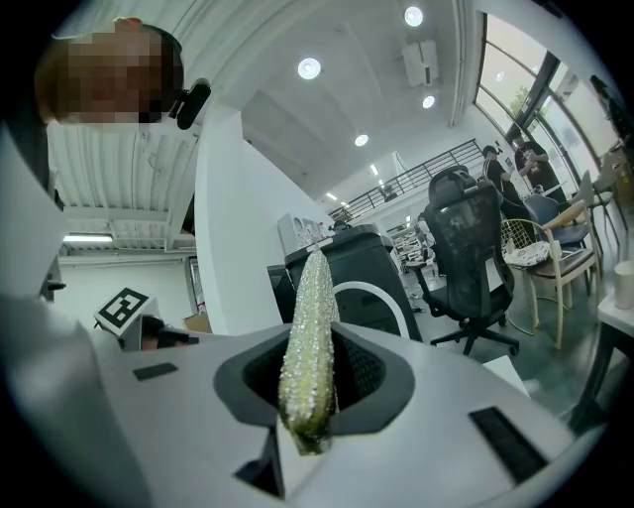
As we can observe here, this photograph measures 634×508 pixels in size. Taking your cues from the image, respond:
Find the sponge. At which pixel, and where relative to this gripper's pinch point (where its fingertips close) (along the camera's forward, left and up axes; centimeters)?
(307,331), offset (-2.7, -0.1, 0.6)

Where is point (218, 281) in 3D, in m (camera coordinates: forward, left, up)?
(0.474, 0.356, -0.113)

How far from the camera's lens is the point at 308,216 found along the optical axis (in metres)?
3.044

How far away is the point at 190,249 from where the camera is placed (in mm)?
3162

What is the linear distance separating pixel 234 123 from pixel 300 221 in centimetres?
166.0

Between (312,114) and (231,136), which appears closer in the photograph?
(231,136)

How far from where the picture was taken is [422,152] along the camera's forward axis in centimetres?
434.3

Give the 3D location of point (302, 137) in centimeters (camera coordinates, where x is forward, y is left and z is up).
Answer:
(407.4, 46.8, 357.3)

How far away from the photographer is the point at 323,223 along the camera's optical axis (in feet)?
10.840

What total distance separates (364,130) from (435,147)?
2815 millimetres

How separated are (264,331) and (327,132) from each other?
555.6 centimetres

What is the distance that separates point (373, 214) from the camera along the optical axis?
5.630 metres

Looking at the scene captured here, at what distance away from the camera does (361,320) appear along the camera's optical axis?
63.1 centimetres

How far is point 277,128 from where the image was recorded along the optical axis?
3.609m

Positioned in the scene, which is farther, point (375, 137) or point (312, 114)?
point (375, 137)

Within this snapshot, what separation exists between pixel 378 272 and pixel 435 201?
1.552ft

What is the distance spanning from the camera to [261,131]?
3.536 m

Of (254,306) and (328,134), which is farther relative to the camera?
(328,134)
